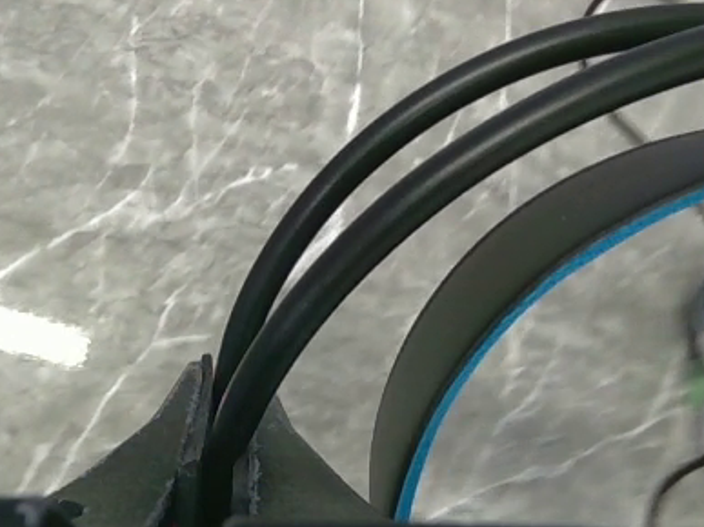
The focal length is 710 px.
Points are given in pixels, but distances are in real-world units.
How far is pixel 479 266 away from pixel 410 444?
0.032m

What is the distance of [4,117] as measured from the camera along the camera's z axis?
0.345 m

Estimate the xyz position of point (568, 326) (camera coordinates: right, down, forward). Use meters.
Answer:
(0.130, 0.039, 0.448)

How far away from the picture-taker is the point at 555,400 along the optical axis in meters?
0.435

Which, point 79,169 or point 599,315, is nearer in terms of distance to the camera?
point 79,169

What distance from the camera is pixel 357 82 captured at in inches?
16.76

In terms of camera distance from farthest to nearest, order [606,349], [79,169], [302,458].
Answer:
[606,349] > [79,169] > [302,458]

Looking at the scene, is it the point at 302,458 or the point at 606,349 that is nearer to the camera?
the point at 302,458

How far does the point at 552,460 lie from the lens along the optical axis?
426mm

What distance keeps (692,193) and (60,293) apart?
0.997 feet

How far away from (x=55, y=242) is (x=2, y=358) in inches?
2.48

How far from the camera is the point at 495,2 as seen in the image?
1.557ft

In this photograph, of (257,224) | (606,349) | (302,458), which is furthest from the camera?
(606,349)

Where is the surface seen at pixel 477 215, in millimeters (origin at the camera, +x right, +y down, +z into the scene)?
(73, -28, 439)

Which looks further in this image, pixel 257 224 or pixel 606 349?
pixel 606 349

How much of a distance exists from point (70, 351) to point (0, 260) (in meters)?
0.056

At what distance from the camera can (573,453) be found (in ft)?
1.418

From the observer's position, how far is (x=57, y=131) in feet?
1.162

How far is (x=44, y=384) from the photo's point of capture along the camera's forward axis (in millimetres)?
329

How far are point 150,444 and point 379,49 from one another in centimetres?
37.5

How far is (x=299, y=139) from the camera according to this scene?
40.5cm

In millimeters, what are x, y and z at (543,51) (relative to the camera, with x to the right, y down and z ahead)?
(29, -32, 114)

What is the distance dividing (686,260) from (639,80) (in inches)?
17.31
